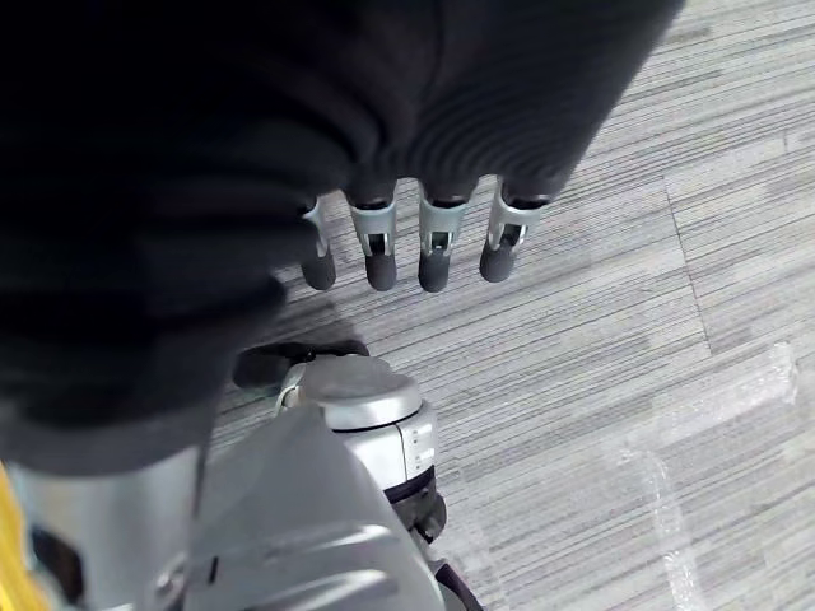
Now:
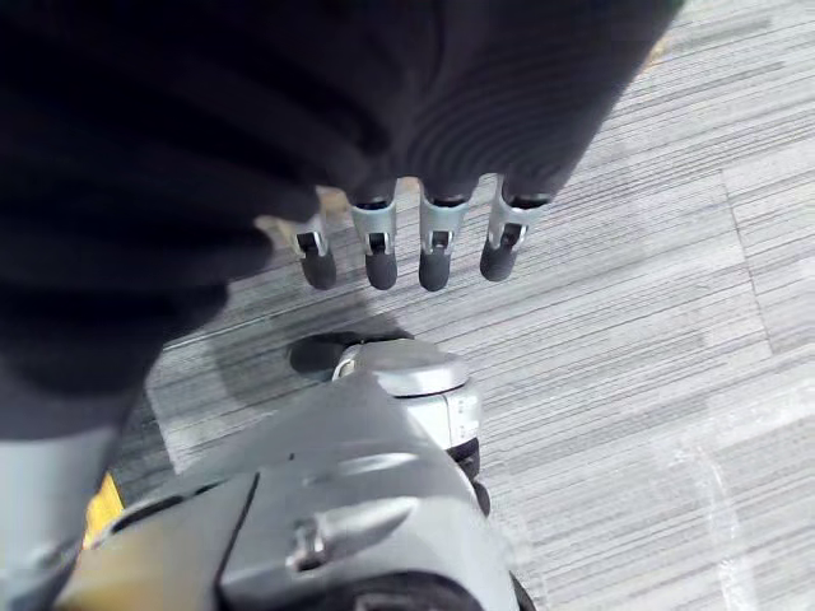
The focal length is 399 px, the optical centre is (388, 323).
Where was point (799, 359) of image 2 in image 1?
[735, 358]
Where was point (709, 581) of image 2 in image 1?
[657, 573]
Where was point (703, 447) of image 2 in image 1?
[649, 445]
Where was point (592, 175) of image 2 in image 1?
hidden
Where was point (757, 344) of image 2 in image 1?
[697, 345]
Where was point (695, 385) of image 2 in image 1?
[641, 385]
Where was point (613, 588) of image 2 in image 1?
[567, 587]
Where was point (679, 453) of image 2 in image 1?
[626, 452]
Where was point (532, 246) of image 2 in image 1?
hidden
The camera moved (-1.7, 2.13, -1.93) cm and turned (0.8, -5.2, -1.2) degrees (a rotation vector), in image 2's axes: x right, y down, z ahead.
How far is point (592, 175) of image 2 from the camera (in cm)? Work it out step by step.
In image 1: hidden, so can't triangulate
Depth by eye ≈ 58.4 cm
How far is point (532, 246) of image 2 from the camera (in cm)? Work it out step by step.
In image 1: hidden, so can't triangulate
Depth by eye ≈ 59.6 cm
